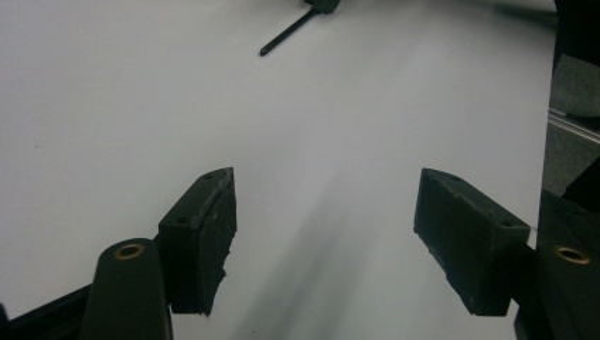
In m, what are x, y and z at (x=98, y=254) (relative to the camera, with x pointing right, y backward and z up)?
(-0.108, -0.163, -0.045)

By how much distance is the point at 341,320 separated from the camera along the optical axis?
157mm

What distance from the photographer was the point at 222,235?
0.281 ft

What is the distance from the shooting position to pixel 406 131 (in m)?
0.230

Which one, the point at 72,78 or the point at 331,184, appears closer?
the point at 331,184

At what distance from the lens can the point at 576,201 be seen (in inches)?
16.05

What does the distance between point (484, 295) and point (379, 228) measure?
4.47 inches

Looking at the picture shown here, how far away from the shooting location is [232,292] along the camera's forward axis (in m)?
0.159

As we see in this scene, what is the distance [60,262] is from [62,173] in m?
0.057

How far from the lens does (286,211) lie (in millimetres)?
186

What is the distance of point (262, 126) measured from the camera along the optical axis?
0.719 feet

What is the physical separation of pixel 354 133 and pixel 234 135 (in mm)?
86

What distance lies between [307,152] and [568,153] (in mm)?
1194

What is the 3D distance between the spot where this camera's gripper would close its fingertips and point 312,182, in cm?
8.5

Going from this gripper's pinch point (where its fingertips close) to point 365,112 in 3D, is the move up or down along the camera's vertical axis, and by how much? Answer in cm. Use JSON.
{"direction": "up", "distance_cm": 5.2}

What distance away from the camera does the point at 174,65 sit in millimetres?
244

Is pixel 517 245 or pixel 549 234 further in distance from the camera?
pixel 549 234

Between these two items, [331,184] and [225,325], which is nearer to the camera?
[225,325]

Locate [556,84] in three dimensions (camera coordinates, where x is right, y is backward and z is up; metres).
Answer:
(1.007, -1.196, 0.338)

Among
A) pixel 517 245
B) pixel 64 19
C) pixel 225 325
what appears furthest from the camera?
pixel 64 19

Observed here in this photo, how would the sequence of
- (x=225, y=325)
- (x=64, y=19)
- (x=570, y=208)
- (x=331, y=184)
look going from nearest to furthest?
(x=225, y=325)
(x=331, y=184)
(x=64, y=19)
(x=570, y=208)

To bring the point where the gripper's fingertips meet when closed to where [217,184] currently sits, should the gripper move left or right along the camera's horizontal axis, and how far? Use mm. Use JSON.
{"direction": "left", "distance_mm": 33}

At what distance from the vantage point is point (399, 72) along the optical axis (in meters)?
0.264

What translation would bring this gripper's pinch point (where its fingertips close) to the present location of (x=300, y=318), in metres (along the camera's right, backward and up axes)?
(-0.009, -0.042, -0.068)

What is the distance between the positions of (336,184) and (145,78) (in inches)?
6.56

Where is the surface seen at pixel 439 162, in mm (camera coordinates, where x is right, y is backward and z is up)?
(98, -217, 6)

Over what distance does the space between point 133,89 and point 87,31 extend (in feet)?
0.280
